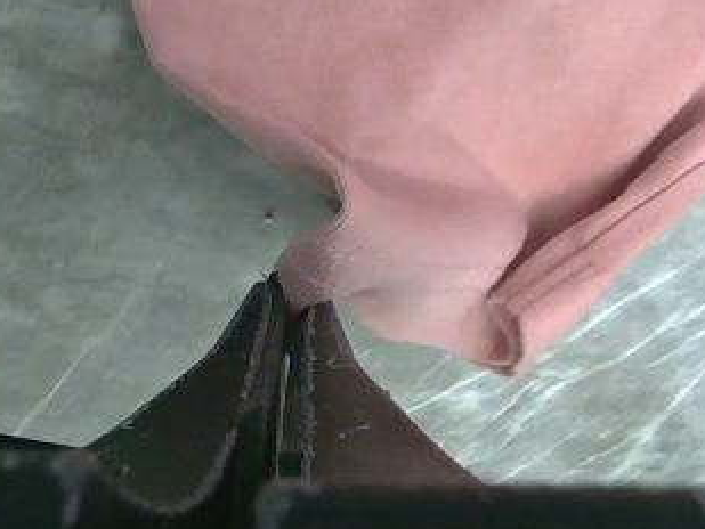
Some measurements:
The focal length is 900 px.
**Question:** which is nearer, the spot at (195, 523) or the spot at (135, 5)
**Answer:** The spot at (195, 523) is closer to the camera.

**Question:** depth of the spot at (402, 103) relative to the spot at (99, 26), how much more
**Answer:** 3.4 cm behind.

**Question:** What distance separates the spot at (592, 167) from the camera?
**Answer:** Looks like 22.4 cm.

